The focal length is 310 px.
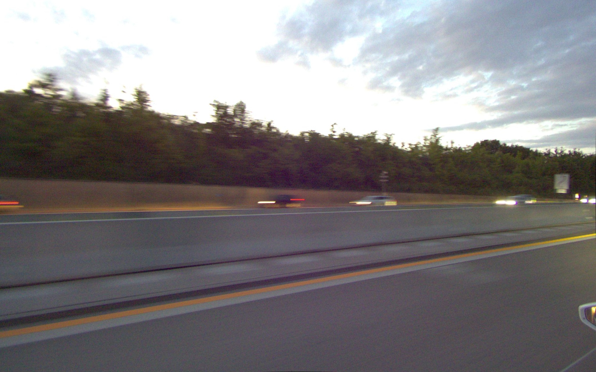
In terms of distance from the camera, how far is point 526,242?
8.70 m

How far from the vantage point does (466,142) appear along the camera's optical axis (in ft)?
251

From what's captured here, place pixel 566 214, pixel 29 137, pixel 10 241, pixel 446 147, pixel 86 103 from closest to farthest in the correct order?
pixel 10 241 < pixel 566 214 < pixel 29 137 < pixel 86 103 < pixel 446 147

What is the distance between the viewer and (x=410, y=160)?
6072cm

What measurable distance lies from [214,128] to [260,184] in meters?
11.8

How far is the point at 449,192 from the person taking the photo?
5587 centimetres

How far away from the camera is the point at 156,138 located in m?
34.4

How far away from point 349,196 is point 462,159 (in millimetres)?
45933

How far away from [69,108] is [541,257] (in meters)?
43.6

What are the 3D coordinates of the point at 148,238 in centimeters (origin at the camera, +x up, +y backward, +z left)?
(-81, -510, 254)

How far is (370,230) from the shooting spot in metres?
7.63

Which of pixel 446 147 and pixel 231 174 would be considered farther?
pixel 446 147

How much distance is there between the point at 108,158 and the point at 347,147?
118 ft

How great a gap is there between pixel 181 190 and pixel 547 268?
31372mm

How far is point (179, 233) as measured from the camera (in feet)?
17.7

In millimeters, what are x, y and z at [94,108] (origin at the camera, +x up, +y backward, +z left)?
(8280, -32949, 22161)

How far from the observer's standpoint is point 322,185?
143 ft

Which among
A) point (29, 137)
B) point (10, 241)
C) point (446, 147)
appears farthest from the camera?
point (446, 147)

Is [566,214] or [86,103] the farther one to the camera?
[86,103]

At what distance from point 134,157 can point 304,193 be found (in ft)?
65.0

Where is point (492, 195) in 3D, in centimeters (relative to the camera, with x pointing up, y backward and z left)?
(-140, -5976, -3753)

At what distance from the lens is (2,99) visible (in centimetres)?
3641

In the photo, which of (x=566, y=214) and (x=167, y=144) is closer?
(x=566, y=214)
